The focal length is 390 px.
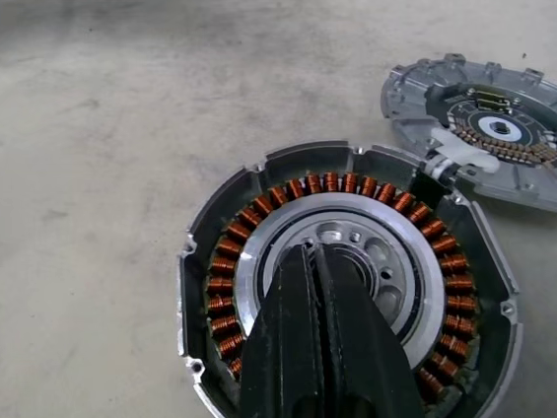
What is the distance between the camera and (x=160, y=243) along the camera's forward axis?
5.80 inches

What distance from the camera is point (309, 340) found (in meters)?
0.066

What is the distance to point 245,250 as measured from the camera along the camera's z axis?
11.2 centimetres

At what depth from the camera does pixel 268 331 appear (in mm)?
69

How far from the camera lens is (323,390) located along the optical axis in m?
0.061

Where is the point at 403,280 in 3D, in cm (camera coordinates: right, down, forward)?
(3.5, 2.0, 10.8)

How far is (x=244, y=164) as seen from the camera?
168mm

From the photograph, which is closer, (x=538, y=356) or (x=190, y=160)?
(x=538, y=356)

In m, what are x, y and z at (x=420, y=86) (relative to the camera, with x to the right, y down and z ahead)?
(0.063, -0.055, 0.173)

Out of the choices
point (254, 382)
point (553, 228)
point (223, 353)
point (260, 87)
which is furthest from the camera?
point (260, 87)

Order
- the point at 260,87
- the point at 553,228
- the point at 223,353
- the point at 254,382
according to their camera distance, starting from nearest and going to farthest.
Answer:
the point at 254,382 < the point at 223,353 < the point at 553,228 < the point at 260,87

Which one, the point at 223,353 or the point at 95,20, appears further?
the point at 95,20

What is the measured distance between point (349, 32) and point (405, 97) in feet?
0.227

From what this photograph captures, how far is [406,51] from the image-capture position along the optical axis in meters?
0.205

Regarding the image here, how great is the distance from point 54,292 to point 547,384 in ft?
0.540

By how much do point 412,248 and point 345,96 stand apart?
0.101 meters

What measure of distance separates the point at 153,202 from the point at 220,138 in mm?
43

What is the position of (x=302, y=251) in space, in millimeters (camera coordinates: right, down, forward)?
(6, 11, 97)

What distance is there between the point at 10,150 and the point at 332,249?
0.164 m

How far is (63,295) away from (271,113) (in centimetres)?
11.6

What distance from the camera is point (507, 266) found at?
10.8 centimetres

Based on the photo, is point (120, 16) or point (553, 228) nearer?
point (553, 228)

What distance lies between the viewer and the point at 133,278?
0.140 m
